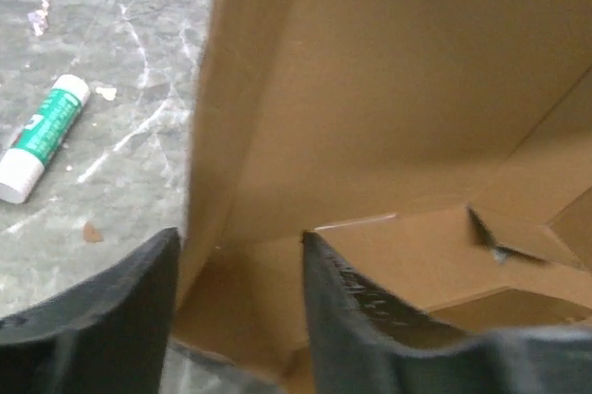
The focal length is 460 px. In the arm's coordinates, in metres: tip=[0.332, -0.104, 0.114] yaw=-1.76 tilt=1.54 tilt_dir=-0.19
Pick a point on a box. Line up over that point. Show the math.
Box: at (451, 113)
Where the gripper would land: (194, 329)
Gap right in the image ≈ 0.095 m
Gap up in the image ≈ 0.077 m
Image right, in the arm's axes = (cos(yaw), sin(yaw)) = (cos(-1.76), sin(-1.76)) = (-0.188, -0.982)
Image up, in the arm's axes = (-sin(yaw), cos(yaw)) = (0.982, -0.188)
Move = gap right · image right + gap up · image up = 0.095 · (-0.188, -0.982) + 0.077 · (0.982, -0.188) = (0.058, -0.108) m
Goal = tip + move = (0.332, -0.104) + (0.058, -0.108) = (0.390, -0.212) m
Distance to move = √(0.058² + (-0.108)²) = 0.123 m
Lined up before the move (within 0.02 m)? 0.123 ≥ 0.02, so no
